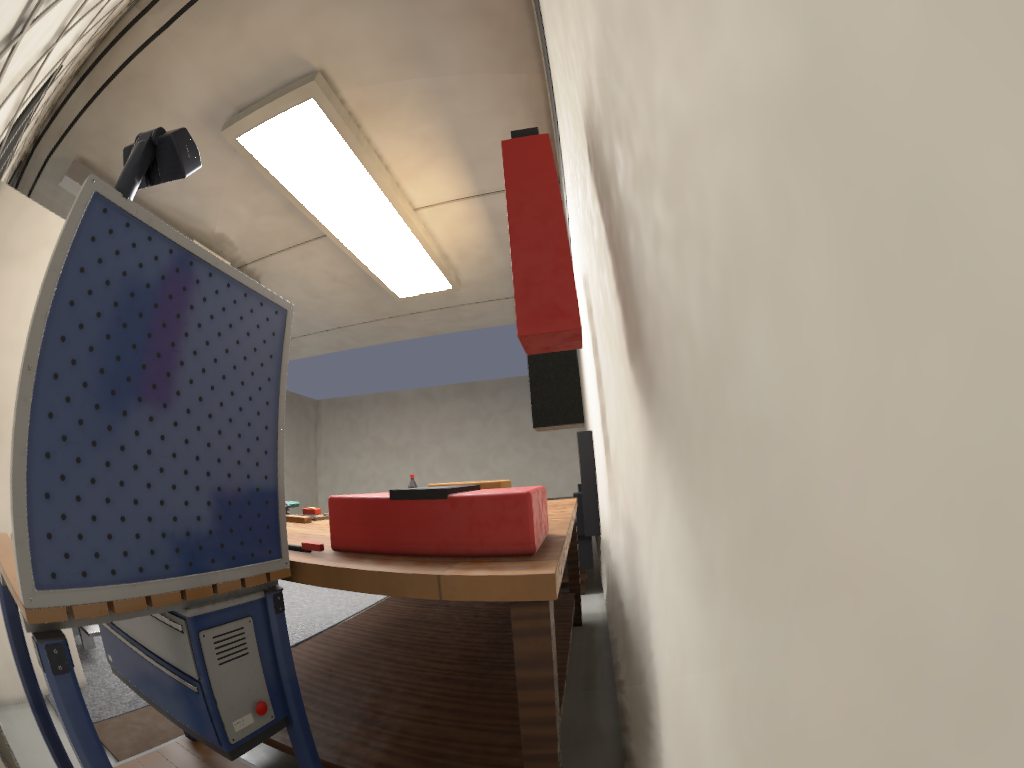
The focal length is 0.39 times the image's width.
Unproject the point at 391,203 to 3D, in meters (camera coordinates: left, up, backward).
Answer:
(0.833, 1.248, -2.453)

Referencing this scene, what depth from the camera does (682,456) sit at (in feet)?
1.065

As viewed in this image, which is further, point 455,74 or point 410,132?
point 410,132

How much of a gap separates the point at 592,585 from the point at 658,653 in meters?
2.985

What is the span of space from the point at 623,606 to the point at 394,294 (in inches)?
139.13

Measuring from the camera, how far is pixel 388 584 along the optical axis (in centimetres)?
65.0

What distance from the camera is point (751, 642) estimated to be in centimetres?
15.8

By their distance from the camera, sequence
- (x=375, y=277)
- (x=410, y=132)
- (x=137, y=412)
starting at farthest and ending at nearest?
(x=375, y=277) > (x=410, y=132) > (x=137, y=412)

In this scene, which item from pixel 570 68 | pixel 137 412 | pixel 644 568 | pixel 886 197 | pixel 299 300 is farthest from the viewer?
pixel 299 300

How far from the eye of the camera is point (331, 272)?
11.336 feet

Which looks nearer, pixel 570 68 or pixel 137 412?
pixel 137 412

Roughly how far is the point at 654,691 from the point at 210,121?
3.021m

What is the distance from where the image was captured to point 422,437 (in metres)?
8.012

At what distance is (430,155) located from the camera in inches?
87.08

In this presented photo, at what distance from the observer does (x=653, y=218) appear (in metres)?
0.316

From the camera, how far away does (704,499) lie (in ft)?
0.861

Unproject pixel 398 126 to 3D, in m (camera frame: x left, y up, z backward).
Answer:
(0.672, 1.524, -1.930)

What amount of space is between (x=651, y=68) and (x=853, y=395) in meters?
0.257

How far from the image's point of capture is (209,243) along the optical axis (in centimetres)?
258.5

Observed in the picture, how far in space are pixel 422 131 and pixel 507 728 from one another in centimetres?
282.5

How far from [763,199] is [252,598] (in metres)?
0.898

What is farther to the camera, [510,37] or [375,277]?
[375,277]

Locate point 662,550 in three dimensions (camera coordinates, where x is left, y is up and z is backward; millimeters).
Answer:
(-184, -204, -430)
